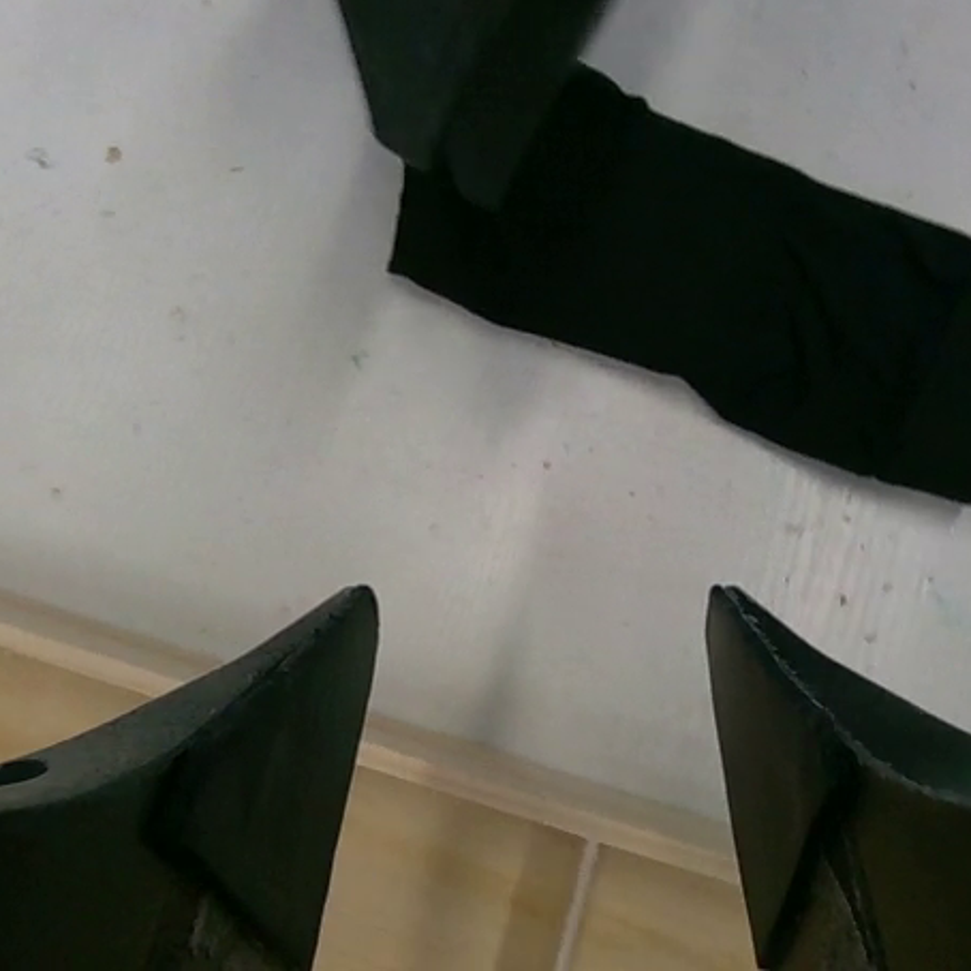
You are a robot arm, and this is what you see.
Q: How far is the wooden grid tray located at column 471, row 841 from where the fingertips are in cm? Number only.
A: 15.2
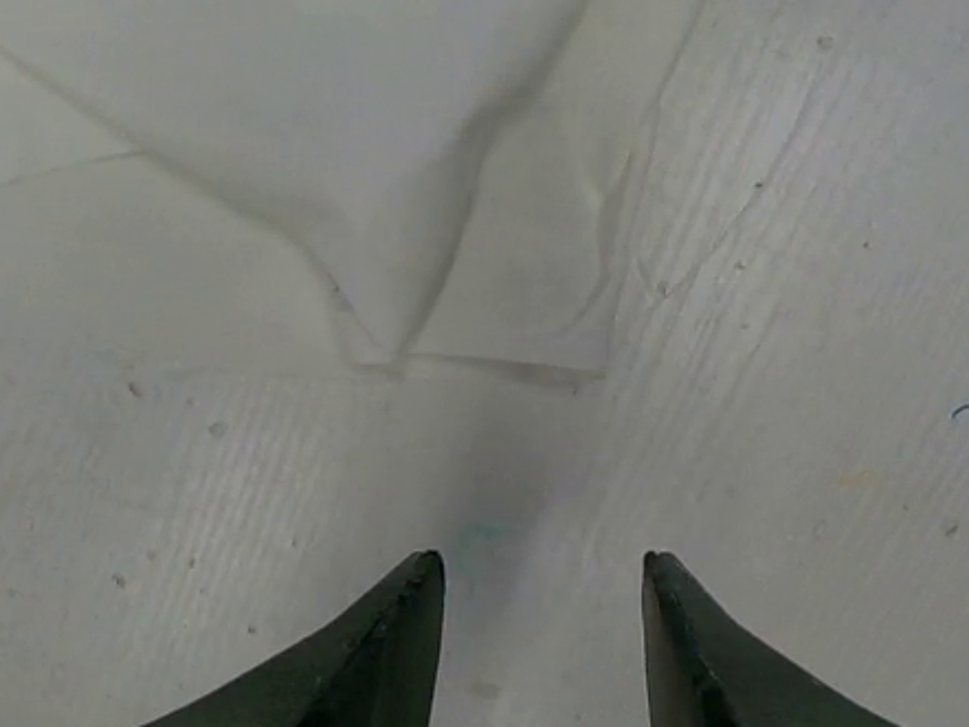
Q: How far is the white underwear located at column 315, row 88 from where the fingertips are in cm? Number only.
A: 10.8
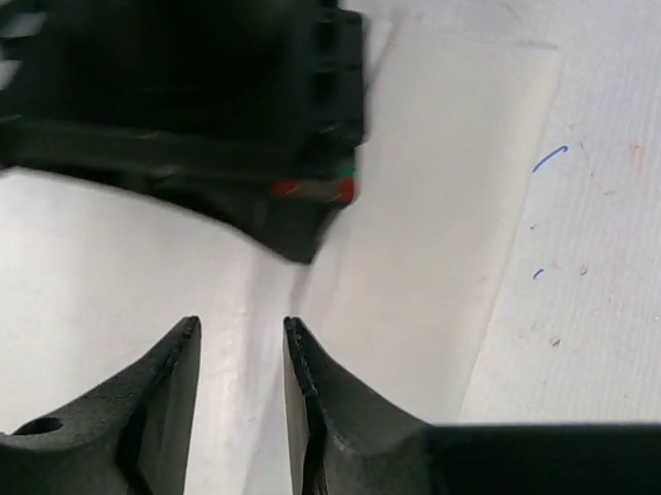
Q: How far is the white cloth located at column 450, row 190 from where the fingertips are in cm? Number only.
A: 11.2
